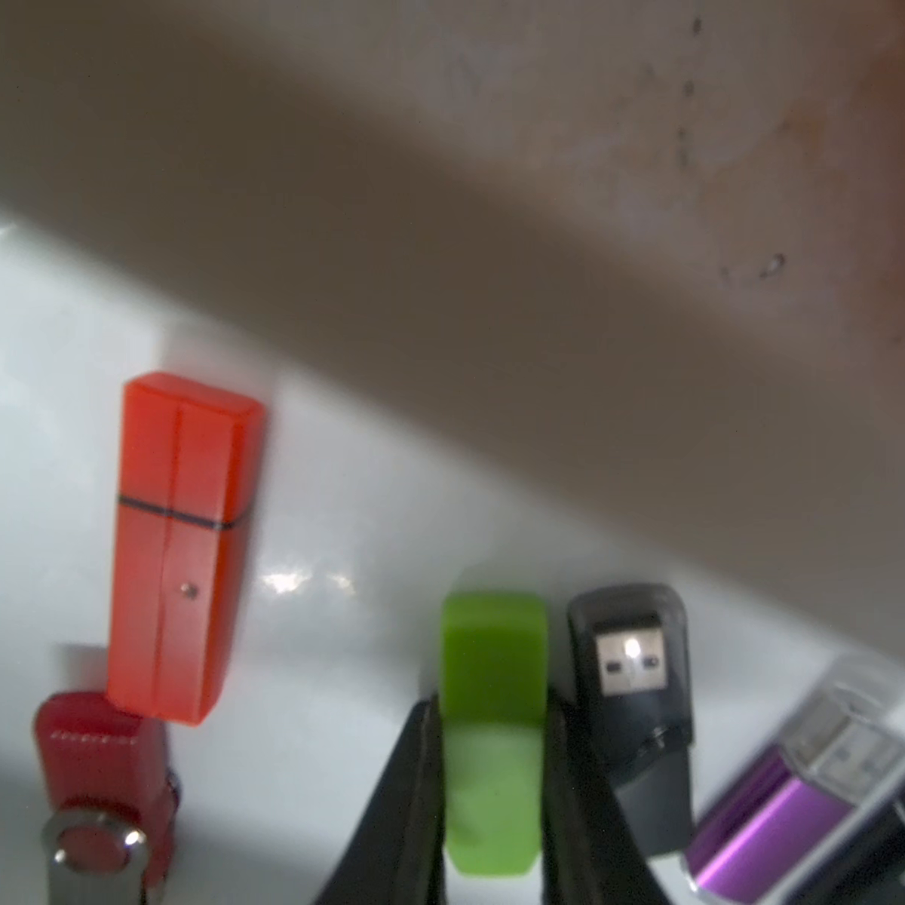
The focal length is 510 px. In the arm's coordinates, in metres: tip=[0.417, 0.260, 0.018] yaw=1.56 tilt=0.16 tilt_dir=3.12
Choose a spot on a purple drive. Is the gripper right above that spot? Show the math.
Purple drive: pixel (833, 752)
Spot straight below the gripper: (479, 733)
Offset right in the picture ≈ 0.067 m
Offset up in the picture ≈ -0.004 m
Picture right, in the arm's axes = (cos(yaw), sin(yaw)) = (cos(1.56), sin(1.56)) = (0.011, 1.000)
Picture up, in the arm's axes = (-sin(yaw), cos(yaw)) = (-1.000, 0.011)
Move = offset right * picture right + offset up * picture up = 0.067 * (0.011, 1.000) + (-0.004) * (-1.000, 0.011) = (0.005, 0.067) m
Goal = tip + move = (0.417, 0.260) + (0.005, 0.067) = (0.422, 0.327) m
Distance to move = sqrt(0.005^2 + 0.067^2) = 0.067 m
Lined up (within 0.02 m)? 0.067 >= 0.02, so no
